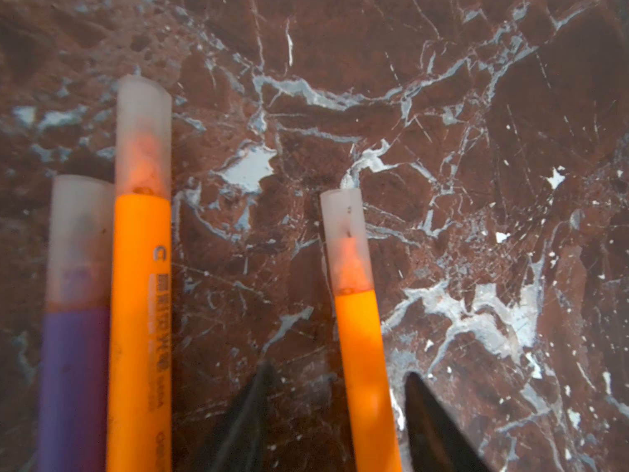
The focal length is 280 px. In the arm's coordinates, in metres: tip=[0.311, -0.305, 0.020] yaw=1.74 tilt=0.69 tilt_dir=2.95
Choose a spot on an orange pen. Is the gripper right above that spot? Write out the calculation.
Orange pen: pixel (376, 450)
Going straight down, the gripper lands at: (324, 381)
Error right in the picture ≈ 0.010 m
Error up in the picture ≈ -0.013 m
Picture right, in the arm's axes = (cos(yaw), sin(yaw)) = (cos(1.74), sin(1.74)) = (-0.168, 0.986)
Picture up, in the arm's axes = (-sin(yaw), cos(yaw)) = (-0.986, -0.168)
Move = error right * picture right + error up * picture up = 0.010 * (-0.168, 0.986) + (-0.013) * (-0.986, -0.168) = (0.011, 0.012) m
New position = tip + move = (0.311, -0.305) + (0.011, 0.012) = (0.322, -0.293) m
Length of the move = sqrt(0.011^2 + 0.012^2) = 0.016 m
Lined up (within 0.02 m)? 0.016 < 0.02, so yes
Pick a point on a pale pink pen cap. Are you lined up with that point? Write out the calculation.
Pale pink pen cap: pixel (351, 256)
Going straight down, the gripper lands at: (324, 381)
Error right in the picture ≈ 0.006 m
Error up in the picture ≈ 0.043 m
Picture right, in the arm's axes = (cos(yaw), sin(yaw)) = (cos(1.74), sin(1.74)) = (-0.168, 0.986)
Picture up, in the arm's axes = (-sin(yaw), cos(yaw)) = (-0.986, -0.168)
Move = error right * picture right + error up * picture up = 0.006 * (-0.168, 0.986) + 0.043 * (-0.986, -0.168) = (-0.043, -0.001) m
New position = tip + move = (0.311, -0.305) + (-0.043, -0.001) = (0.268, -0.306) m
Length of the move = sqrt((-0.043)^2 + (-0.001)^2) = 0.043 m
Lined up (within 0.02 m)? 0.043 >= 0.02, so no
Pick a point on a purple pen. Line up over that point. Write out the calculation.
Purple pen: pixel (72, 419)
Going straight down, the gripper lands at: (324, 381)
Error right in the picture ≈ -0.072 m
Error up in the picture ≈ 0.001 m
Picture right, in the arm's axes = (cos(yaw), sin(yaw)) = (cos(1.74), sin(1.74)) = (-0.168, 0.986)
Picture up, in the arm's axes = (-sin(yaw), cos(yaw)) = (-0.986, -0.168)
Move = error right * picture right + error up * picture up = -0.072 * (-0.168, 0.986) + 0.001 * (-0.986, -0.168) = (0.011, -0.071) m
New position = tip + move = (0.311, -0.305) + (0.011, -0.071) = (0.322, -0.376) m
Length of the move = sqrt(0.011^2 + (-0.071)^2) = 0.072 m
Lined up before the move (within 0.02 m)? 0.072 >= 0.02, so no
